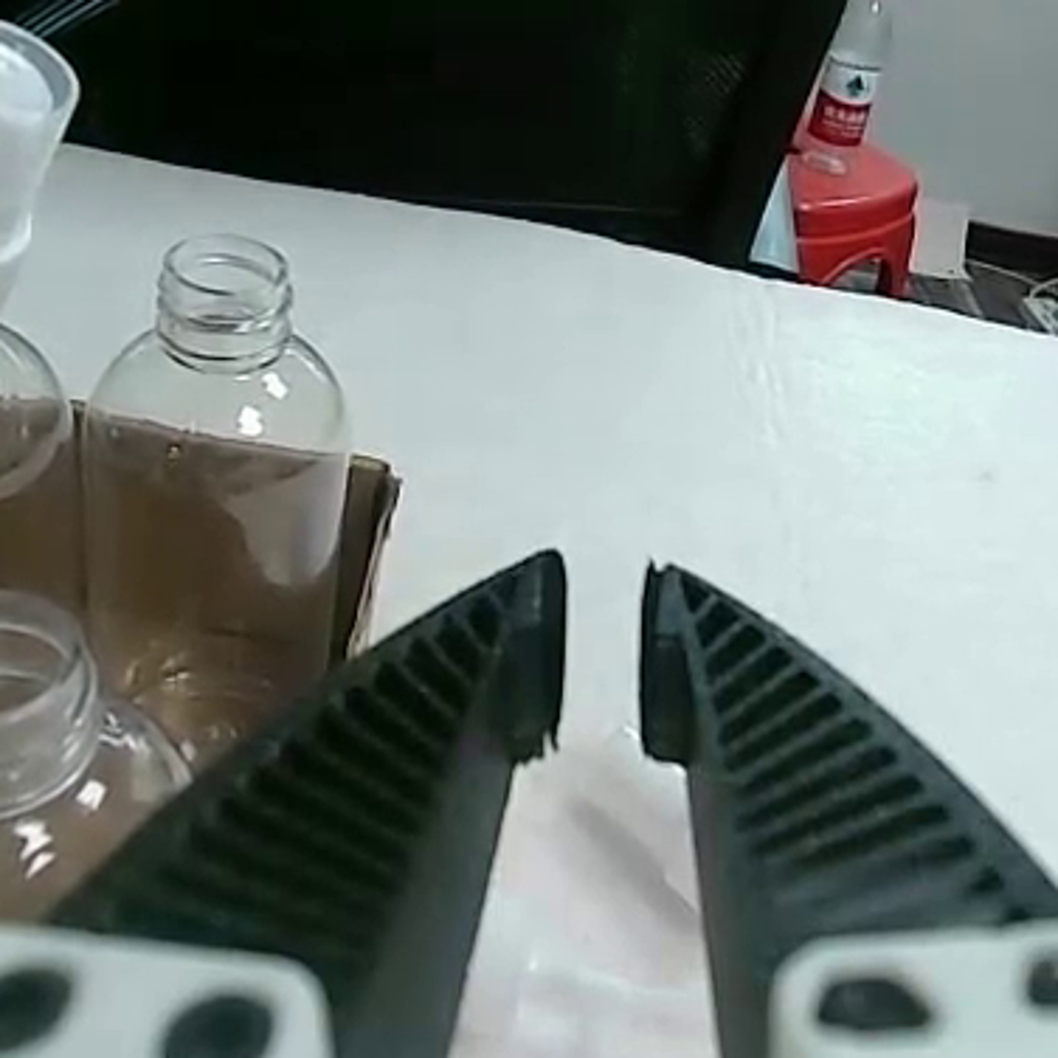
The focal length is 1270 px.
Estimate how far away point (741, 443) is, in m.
0.393
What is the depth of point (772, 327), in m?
0.453
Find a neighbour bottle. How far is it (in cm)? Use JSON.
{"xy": [226, 468], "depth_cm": 20.9}
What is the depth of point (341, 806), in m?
0.095
